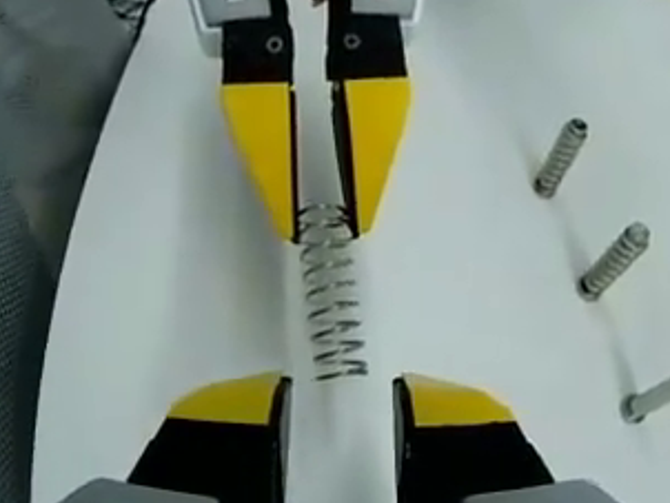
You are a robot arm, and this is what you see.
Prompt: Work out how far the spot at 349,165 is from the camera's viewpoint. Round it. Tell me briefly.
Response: Roughly 14 centimetres.

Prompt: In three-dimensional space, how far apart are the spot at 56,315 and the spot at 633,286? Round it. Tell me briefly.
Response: Close to 32 centimetres.

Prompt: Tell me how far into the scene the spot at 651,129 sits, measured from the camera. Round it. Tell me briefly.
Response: Close to 33 centimetres.

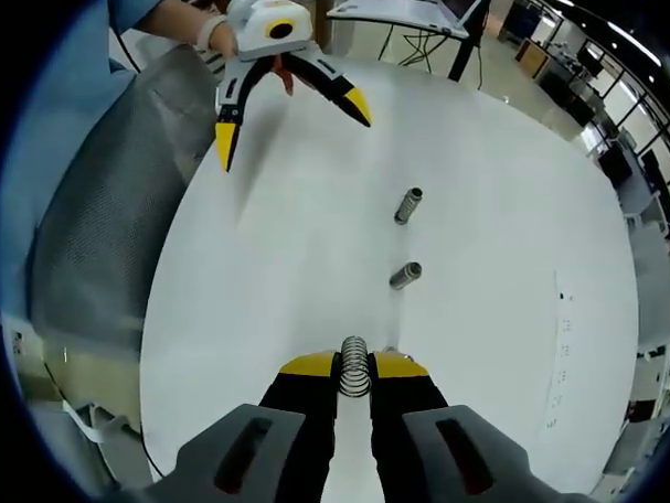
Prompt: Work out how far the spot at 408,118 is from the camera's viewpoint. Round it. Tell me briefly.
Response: Roughly 32 centimetres.

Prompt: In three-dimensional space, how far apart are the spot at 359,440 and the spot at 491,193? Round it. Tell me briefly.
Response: Close to 36 centimetres.

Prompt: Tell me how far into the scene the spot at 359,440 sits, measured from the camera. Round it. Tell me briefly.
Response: Close to 18 centimetres.

